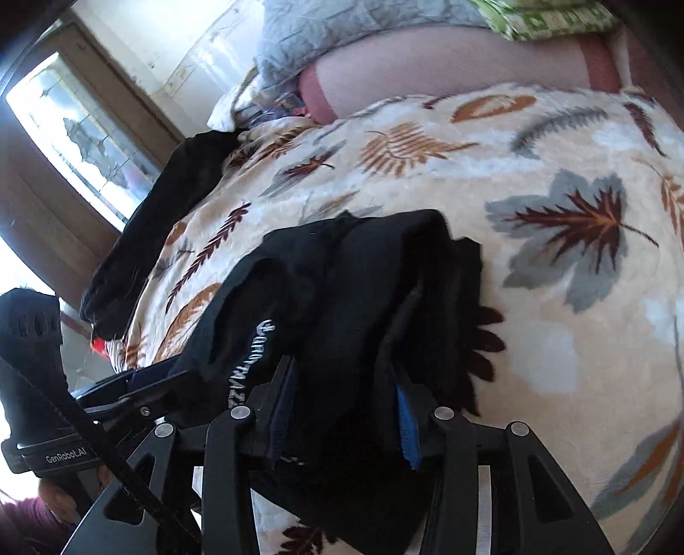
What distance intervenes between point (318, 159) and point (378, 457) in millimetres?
418

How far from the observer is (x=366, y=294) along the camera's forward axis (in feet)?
0.383

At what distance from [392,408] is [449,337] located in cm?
4.2

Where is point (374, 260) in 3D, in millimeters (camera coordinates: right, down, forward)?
(17, -16, 121)

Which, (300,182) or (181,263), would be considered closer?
(300,182)

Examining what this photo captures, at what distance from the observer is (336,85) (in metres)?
0.474

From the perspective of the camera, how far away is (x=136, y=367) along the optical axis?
31.8 centimetres

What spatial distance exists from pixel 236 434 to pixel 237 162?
0.745 m

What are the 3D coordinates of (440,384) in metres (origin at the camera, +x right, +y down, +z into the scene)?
(0.047, 0.041, 0.108)

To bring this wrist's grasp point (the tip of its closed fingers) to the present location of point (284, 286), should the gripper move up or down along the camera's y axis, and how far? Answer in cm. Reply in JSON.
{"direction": "up", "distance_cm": 4.1}

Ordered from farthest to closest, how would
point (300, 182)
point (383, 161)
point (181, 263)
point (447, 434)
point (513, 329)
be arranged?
point (181, 263), point (300, 182), point (383, 161), point (513, 329), point (447, 434)

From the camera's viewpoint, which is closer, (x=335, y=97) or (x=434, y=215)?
(x=434, y=215)

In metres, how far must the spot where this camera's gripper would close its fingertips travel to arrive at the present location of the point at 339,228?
0.076

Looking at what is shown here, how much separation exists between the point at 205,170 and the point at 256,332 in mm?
727

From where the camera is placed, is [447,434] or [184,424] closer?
[447,434]

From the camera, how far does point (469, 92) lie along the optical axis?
34.6 cm

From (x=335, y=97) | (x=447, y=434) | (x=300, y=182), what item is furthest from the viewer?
(x=335, y=97)

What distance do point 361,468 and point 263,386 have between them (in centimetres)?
5.8

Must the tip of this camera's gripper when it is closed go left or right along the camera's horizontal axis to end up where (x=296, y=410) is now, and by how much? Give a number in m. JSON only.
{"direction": "left", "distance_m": 0.020}

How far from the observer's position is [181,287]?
0.366 meters

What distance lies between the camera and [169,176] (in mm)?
534

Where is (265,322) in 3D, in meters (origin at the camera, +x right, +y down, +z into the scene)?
(-0.038, 0.015, 0.133)

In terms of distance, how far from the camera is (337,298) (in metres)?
0.125

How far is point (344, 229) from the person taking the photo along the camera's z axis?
143 millimetres

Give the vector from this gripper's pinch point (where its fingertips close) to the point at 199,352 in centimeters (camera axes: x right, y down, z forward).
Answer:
(-8.3, -0.2, 0.8)

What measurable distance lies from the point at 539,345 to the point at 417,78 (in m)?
0.552

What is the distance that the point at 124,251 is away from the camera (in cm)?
49.5
